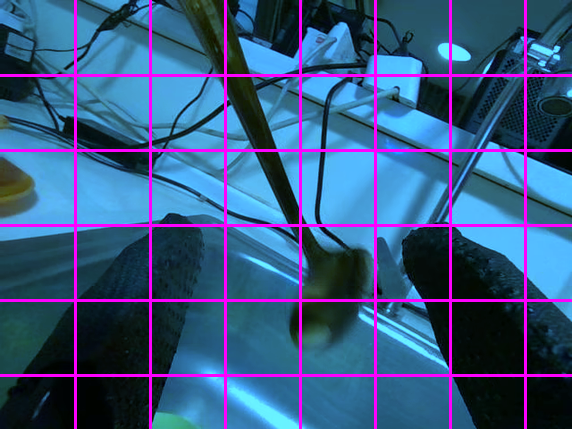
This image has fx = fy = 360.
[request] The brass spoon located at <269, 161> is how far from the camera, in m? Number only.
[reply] 0.102
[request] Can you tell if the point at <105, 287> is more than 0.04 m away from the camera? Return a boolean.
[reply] True
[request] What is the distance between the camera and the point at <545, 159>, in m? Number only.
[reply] 0.466
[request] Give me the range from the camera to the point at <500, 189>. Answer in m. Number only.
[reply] 0.428
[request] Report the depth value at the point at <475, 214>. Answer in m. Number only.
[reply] 0.440
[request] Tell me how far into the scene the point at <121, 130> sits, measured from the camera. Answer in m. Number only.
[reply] 0.570
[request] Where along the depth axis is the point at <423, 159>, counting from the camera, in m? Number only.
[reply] 0.454
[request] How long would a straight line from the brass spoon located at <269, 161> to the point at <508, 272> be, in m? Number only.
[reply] 0.064
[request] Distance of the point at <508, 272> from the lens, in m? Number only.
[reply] 0.070
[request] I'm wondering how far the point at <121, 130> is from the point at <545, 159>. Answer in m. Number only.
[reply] 0.619
